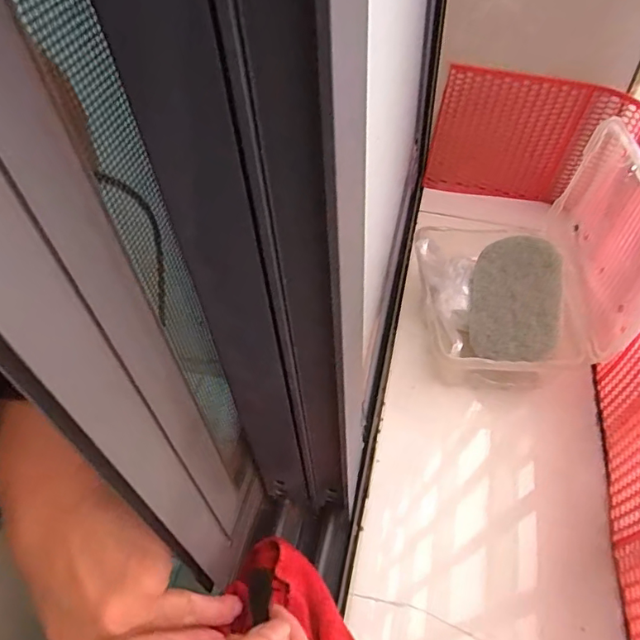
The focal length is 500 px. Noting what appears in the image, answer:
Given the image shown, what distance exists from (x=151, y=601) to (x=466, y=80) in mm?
564

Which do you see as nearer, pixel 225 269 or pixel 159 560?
pixel 225 269

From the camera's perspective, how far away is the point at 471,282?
0.49 meters

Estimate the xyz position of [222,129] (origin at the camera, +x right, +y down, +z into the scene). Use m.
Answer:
(-0.028, -0.056, 0.147)

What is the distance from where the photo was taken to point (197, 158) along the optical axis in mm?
158

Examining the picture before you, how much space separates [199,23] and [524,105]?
1.772ft

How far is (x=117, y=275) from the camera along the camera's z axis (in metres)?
0.16

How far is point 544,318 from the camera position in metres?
0.44

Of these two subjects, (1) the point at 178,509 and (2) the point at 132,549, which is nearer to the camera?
(1) the point at 178,509

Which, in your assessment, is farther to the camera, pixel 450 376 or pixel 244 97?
pixel 450 376

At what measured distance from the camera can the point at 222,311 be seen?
21.3 centimetres

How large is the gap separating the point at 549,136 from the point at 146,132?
1.829 ft

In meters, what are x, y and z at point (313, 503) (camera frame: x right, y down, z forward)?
(-0.005, 0.136, 0.371)

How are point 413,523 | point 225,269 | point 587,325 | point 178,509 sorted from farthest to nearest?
point 413,523 → point 587,325 → point 178,509 → point 225,269

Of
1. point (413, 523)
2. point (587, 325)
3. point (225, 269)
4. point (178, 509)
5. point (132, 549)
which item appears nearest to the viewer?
point (225, 269)

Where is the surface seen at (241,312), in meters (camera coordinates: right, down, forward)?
(-0.033, -0.003, 0.211)

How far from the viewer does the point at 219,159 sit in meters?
0.16

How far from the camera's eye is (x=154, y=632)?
27.3 cm

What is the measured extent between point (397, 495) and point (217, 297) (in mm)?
1019

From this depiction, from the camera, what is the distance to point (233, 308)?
21.0 centimetres

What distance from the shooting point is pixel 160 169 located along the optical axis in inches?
6.48

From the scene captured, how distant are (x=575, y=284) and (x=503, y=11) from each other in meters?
0.30

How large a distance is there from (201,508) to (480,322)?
1.030 feet
